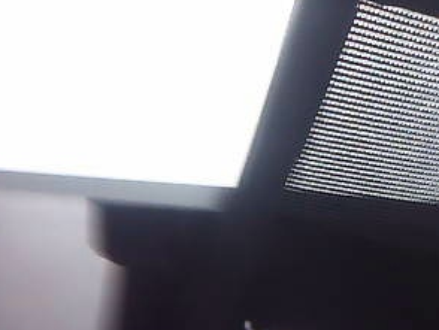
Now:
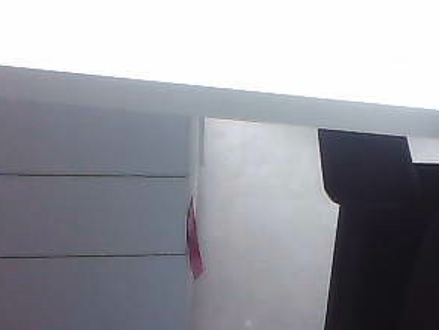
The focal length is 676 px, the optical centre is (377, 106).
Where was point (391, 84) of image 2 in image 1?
[159, 148]
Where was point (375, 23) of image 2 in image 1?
[151, 81]
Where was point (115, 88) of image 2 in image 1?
out of view
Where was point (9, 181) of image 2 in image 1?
out of view
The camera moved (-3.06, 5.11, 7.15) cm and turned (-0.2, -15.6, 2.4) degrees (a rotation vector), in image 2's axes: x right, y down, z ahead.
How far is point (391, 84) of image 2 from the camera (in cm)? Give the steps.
In image 1: (159, 148)
Lens distortion: small
Without the rotation = (159, 148) rotated by (0.2, 15.6, -2.4) degrees = (352, 149)
Parallax in y = 149 - 84 = 65 px
Pixels from centre = 149 - 106 = 43 px
Depth = (focal length * move down - pixels from centre * move ahead) / parallax = (676 * 5.11 - 43 * 7.15) / 65 = (3454.36 - 307.45) / 65 = 3146.91 / 65 = 48.4 cm
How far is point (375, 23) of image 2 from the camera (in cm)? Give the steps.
In image 1: (151, 81)
Lens distortion: small
Without the rotation = (151, 81) rotated by (0.2, 15.6, -2.4) degrees = (342, 85)
Parallax in y = 85 - 23 = 62 px
Pixels from centre = 85 - 106 = -21 px
Depth = (focal length * move down - pixels from centre * move ahead) / parallax = (676 * 5.11 - (-21) * 7.15) / 62 = (3454.36 - (-150.15)) / 62 = 3604.51 / 62 = 58.1 cm
